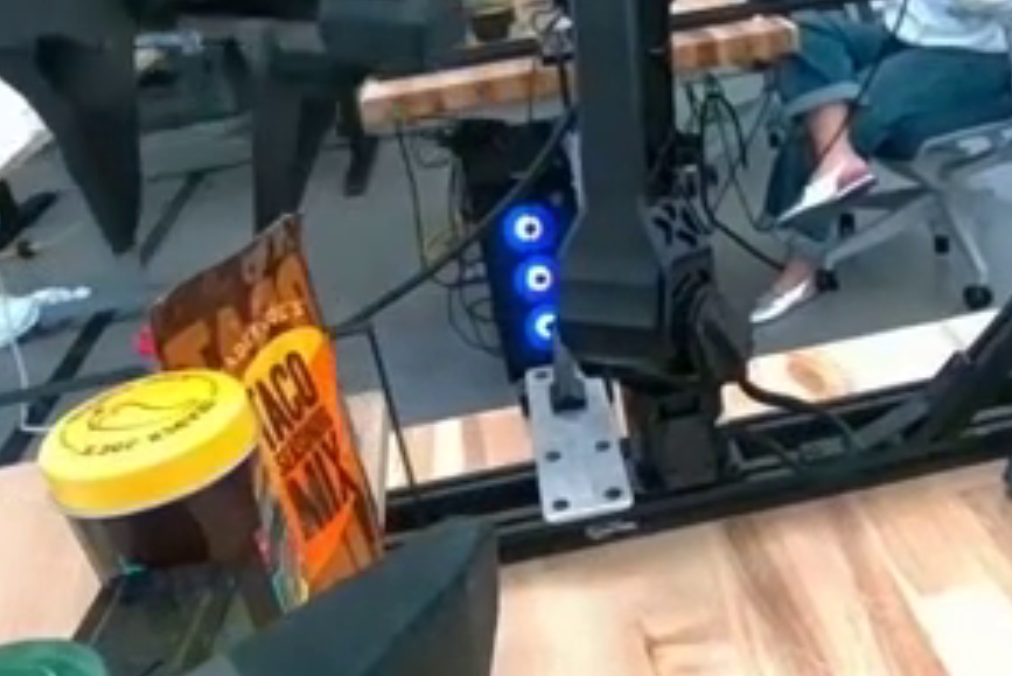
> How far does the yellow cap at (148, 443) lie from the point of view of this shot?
Around 0.263 meters
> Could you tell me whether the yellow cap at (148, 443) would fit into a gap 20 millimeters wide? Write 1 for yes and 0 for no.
0
